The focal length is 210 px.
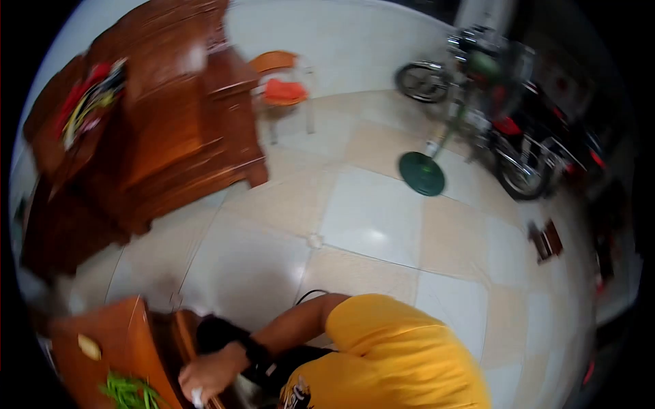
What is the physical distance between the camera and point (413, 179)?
1.353m

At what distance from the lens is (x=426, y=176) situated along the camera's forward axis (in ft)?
4.541

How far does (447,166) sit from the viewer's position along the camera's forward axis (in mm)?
1492

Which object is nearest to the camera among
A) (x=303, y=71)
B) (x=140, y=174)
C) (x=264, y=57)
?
(x=140, y=174)

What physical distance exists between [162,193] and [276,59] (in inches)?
41.44

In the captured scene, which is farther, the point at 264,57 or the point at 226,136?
the point at 264,57

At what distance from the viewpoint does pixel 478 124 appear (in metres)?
1.388

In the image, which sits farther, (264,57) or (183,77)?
(264,57)

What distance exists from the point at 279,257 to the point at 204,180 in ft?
1.764

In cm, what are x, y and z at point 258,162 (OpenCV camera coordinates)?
(-37.3, -22.1, 104.7)

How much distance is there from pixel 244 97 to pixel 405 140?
122.7cm

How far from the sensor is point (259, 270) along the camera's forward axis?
0.902 metres

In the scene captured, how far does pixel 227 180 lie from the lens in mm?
1023

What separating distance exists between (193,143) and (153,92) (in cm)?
51.7

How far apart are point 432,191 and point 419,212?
0.762 ft

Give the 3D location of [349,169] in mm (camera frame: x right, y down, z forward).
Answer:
(124, -217, 1285)

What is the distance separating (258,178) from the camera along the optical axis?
1.122 meters

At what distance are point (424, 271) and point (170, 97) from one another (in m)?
1.625

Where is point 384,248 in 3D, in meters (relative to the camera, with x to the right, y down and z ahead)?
(0.292, 0.234, 1.076)

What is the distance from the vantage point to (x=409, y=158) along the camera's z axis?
1.416m

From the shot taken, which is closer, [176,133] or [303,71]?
[176,133]

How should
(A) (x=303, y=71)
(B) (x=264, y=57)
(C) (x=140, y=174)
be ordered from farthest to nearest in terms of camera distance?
(A) (x=303, y=71) > (B) (x=264, y=57) > (C) (x=140, y=174)

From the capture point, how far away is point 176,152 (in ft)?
2.448
